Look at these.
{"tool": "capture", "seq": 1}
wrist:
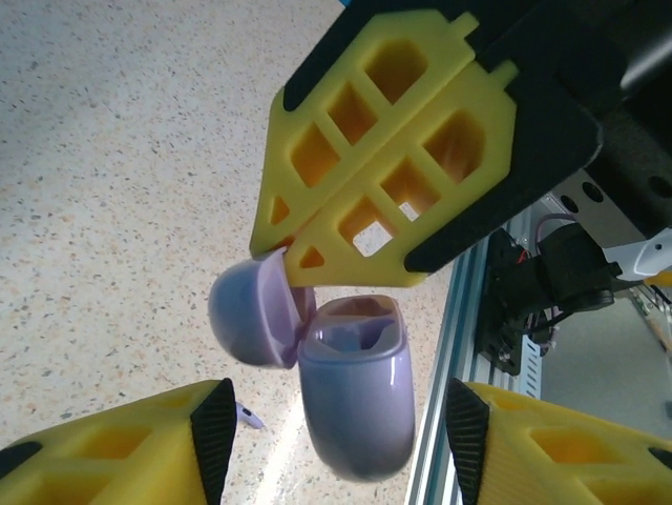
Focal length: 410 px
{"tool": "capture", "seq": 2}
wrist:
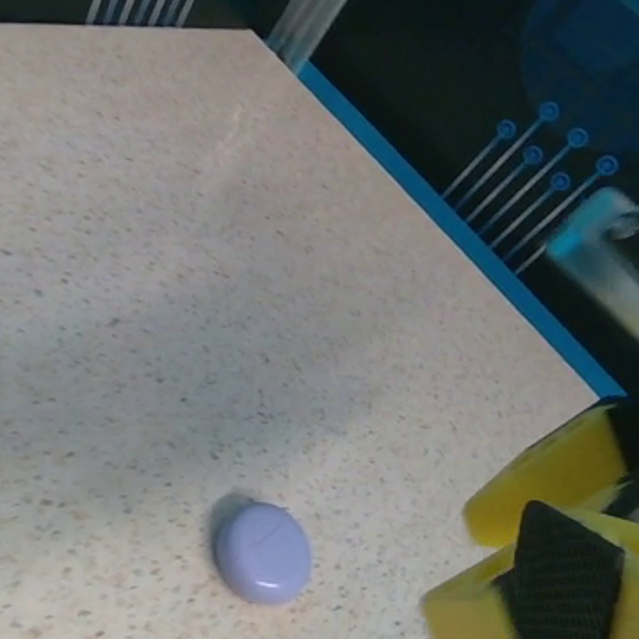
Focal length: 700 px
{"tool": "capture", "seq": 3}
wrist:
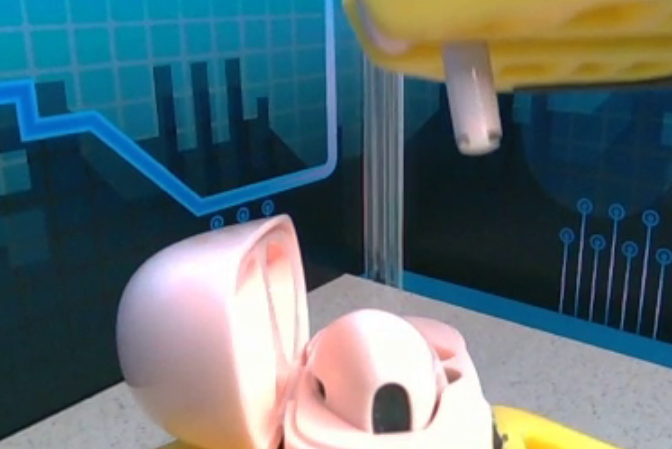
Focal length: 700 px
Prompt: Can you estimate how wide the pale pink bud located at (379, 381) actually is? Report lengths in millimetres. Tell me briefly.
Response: 13 millimeters, roughly.

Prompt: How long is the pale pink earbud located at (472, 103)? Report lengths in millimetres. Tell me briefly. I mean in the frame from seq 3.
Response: I'd put the pale pink earbud located at (472, 103) at 14 millimeters.

